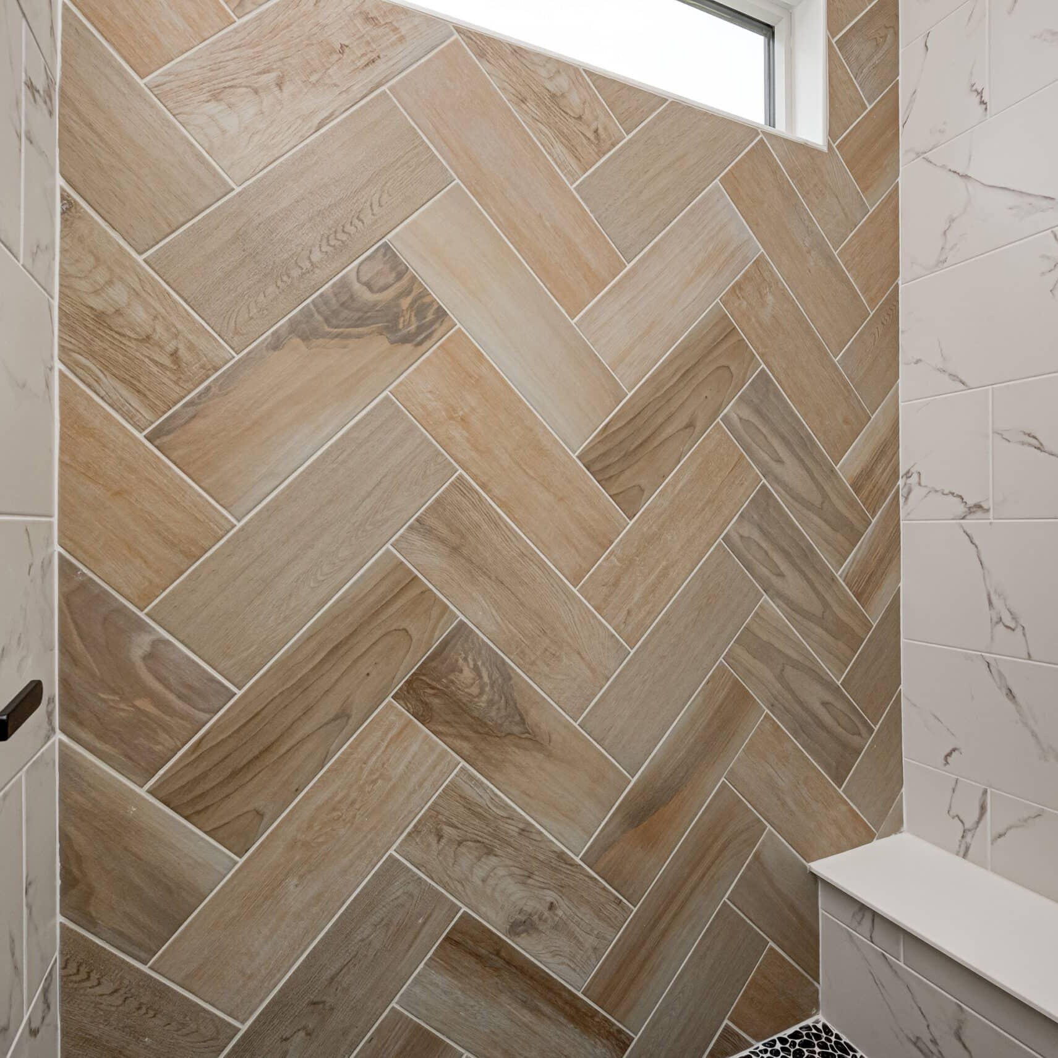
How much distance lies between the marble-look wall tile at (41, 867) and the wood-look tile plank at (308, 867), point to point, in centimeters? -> approximately 34.2 centimeters
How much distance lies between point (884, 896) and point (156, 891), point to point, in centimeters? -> approximately 125.2 centimeters
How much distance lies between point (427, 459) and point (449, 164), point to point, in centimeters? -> approximately 46.8 centimeters
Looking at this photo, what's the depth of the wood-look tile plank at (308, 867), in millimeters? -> approximately 1167 millimeters
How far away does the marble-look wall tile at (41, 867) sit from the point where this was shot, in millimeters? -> approximately 972 millimeters
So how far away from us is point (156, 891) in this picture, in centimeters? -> approximately 107.3 centimeters
